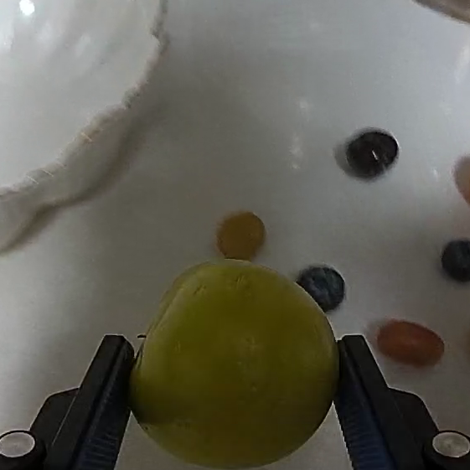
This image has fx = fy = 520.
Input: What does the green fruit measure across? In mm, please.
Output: 40
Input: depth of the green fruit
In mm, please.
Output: 93
